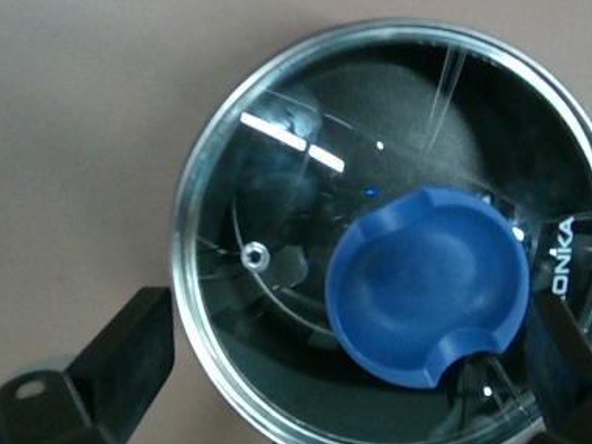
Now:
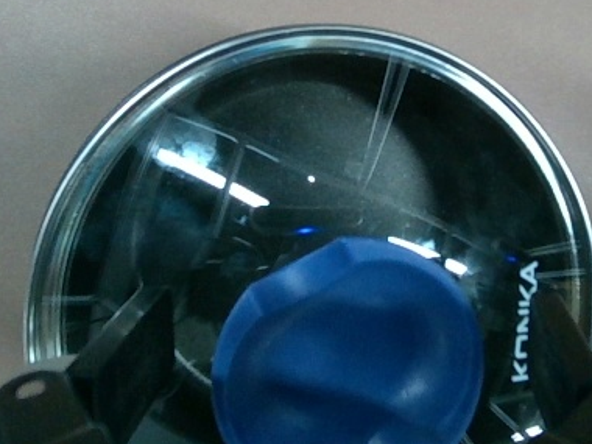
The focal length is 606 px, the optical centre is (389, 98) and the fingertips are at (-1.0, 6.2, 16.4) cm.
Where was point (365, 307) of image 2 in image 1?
[441, 239]
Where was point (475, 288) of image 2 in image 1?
[522, 235]
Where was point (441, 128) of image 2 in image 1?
[494, 107]
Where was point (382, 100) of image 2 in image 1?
[442, 81]
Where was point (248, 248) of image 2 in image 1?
[332, 200]
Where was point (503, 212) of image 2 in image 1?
[547, 177]
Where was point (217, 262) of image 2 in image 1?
[307, 209]
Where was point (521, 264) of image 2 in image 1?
[559, 222]
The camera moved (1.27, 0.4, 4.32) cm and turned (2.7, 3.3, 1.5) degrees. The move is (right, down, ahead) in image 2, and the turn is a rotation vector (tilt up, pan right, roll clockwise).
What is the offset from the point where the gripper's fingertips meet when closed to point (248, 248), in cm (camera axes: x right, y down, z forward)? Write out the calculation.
In image 1: (332, 200)
Lens distortion: small
Corrected for the turn = (332, 200) rotated by (-2.7, -3.3, -1.5) degrees = (299, 232)
Disparity in x = 299 - 248 = 51 px
Pixels from centre = 299 - 389 = -90 px
Depth = (focal length * move right - pixels from centre * move ahead) / disparity = (606 * 1.27 - (-90) * 4.32) / 51 = (769.62 - (-388.8)) / 51 = 1158.42 / 51 = 22.7 cm
Right of the camera = (x - centre x) * depth / focal length = (248 - 389) * 22.7 / 606 = -5.3 cm
Down from the camera = (y - centre y) * depth / focal length = (248 - 98) * 22.7 / 606 = 5.6 cm
From the fingertips = (right, down, depth) - fingertips = (-5.3, 5.6, 22.7) - (-1.0, 6.2, 16.4) = (-4.3, -0.6, 6.3) cm
Is that point where the fingertips would close? no
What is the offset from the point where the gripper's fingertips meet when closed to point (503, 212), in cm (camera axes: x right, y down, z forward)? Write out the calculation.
In image 1: (547, 177)
Lens distortion: small
Corrected for the turn = (547, 177) rotated by (-2.7, -3.3, -1.5) degrees = (514, 201)
Disparity in x = 514 - 503 = 11 px
Pixels from centre = 514 - 389 = 125 px
Depth = (focal length * move right - pixels from centre * move ahead) / disparity = (606 * 1.27 - 125 * 4.32) / 11 = (769.62 - 540) / 11 = 229.62 / 11 = 20.9 cm
Right of the camera = (x - centre x) * depth / focal length = (503 - 389) * 20.9 / 606 = 3.9 cm
Down from the camera = (y - centre y) * depth / focal length = (212 - 98) * 20.9 / 606 = 3.9 cm
From the fingertips = (right, down, depth) - fingertips = (3.9, 3.9, 20.9) - (-1.0, 6.2, 16.4) = (4.9, -2.3, 4.5) cm
Is that point where the fingertips would close? no
